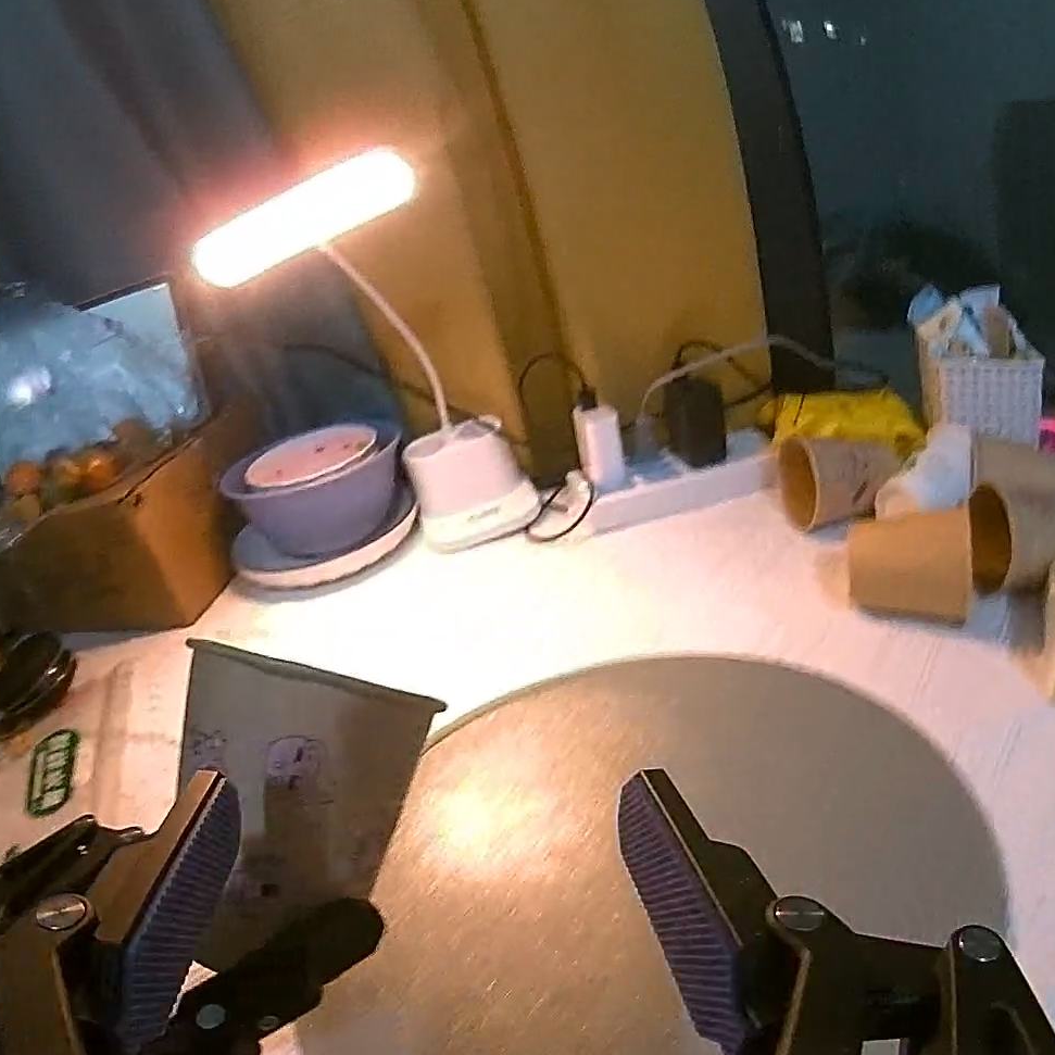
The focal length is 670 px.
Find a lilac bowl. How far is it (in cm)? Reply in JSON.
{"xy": [326, 515], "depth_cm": 54.3}
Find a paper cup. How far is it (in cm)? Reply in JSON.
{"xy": [832, 480], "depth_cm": 39.9}
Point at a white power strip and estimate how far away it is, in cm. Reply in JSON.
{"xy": [664, 486], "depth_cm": 50.7}
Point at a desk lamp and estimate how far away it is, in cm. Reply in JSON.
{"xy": [465, 476], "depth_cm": 57.1}
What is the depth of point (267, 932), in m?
0.145
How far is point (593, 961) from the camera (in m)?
0.232
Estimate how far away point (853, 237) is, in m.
0.453
